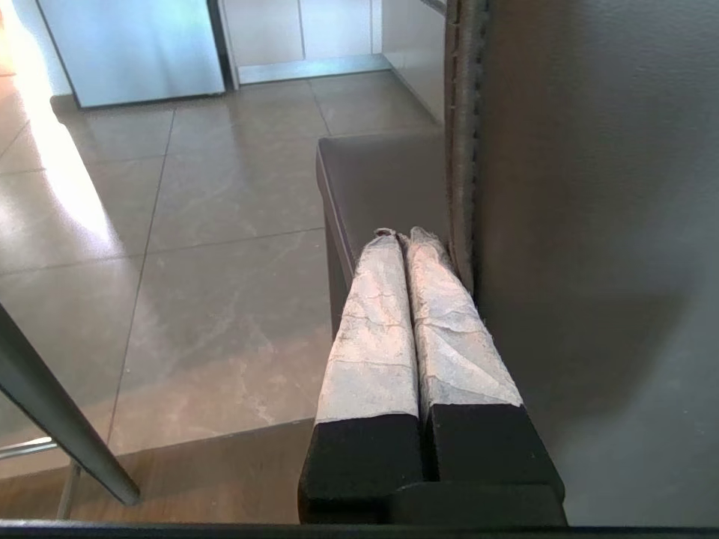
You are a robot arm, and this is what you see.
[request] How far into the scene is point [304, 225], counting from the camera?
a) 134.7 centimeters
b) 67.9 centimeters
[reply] a)
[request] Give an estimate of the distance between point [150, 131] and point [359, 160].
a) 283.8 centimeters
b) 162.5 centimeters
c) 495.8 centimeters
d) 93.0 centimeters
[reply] b)
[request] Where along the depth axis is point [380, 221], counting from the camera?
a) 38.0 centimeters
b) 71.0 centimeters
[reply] a)
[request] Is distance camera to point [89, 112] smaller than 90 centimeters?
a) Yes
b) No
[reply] b)
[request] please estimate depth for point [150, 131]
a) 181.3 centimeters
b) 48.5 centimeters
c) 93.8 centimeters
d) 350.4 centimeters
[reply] a)
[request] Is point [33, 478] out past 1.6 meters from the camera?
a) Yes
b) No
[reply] b)
